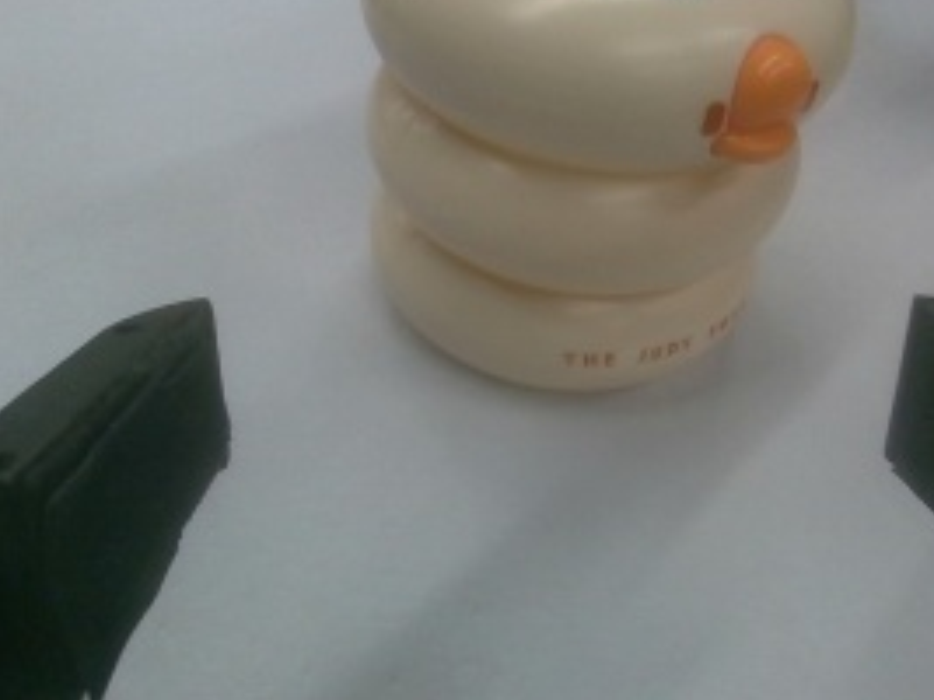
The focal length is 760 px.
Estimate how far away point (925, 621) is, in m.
0.154
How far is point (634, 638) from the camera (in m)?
0.148
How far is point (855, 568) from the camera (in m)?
0.162
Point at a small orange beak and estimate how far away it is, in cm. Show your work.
Location: (774, 96)
Endpoints: (748, 159), (791, 44)
Size in pixels = sqrt((791 - 748)**2 + (159 - 44)**2) = 123 px
Actual size ~ 2.0 cm
Depth = focal length * actual size / size in pixels = 760 * 2.0 / 123 = 12.4 cm
